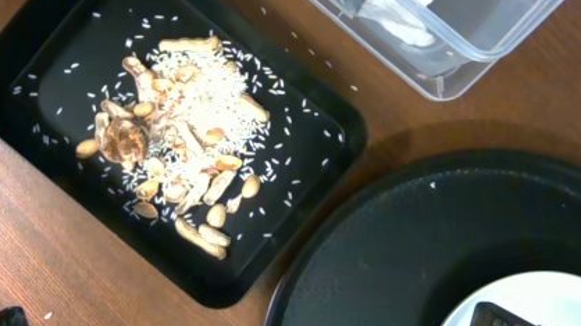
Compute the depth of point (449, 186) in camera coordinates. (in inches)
15.0 in
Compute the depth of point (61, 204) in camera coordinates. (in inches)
14.3 in
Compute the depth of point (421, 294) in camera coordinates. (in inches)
14.9 in
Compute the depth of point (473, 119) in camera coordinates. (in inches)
15.3 in
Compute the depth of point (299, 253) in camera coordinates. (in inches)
14.2 in
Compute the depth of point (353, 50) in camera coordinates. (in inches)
15.2 in
